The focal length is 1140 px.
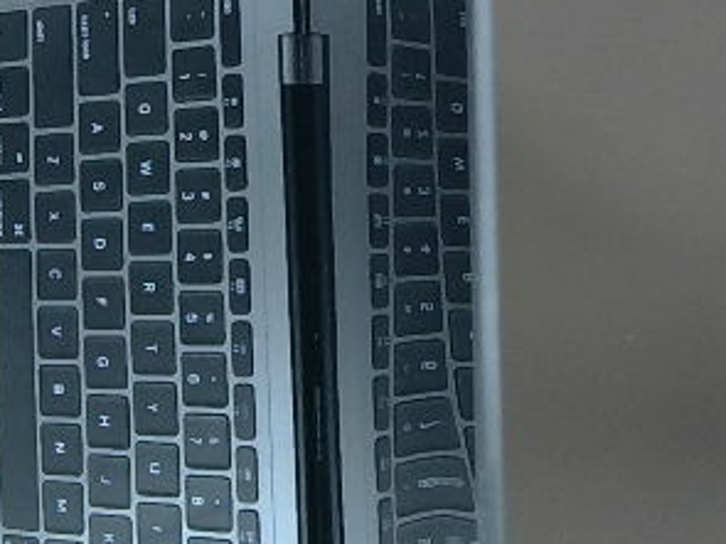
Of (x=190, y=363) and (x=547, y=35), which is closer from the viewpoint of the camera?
(x=547, y=35)

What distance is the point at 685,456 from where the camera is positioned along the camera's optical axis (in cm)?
35.2

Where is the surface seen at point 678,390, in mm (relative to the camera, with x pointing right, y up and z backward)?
(96, -36, -351)

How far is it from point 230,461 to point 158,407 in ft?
0.10

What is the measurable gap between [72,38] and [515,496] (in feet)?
0.71

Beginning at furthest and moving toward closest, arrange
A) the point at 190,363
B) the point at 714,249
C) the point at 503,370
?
1. the point at 190,363
2. the point at 503,370
3. the point at 714,249

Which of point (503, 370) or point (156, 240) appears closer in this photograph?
point (503, 370)

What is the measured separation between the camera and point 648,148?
1.143 ft

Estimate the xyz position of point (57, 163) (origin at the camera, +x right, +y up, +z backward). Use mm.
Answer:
(-107, 38, -402)

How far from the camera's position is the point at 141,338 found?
39.6cm

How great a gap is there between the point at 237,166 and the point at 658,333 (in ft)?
0.48

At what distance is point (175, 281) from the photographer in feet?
1.28

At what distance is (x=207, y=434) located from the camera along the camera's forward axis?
39.0 centimetres

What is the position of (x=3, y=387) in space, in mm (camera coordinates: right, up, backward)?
(-126, -40, -414)

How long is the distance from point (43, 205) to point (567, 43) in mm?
190

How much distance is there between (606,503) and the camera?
14.17 inches

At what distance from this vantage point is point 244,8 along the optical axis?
378 millimetres

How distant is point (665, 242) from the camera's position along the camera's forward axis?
349mm

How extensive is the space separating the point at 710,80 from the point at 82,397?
0.770 ft

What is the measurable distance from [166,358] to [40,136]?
0.296 ft

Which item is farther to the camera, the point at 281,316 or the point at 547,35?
the point at 281,316

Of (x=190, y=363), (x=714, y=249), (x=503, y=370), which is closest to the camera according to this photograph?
(x=714, y=249)

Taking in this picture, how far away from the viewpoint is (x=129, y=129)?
393mm
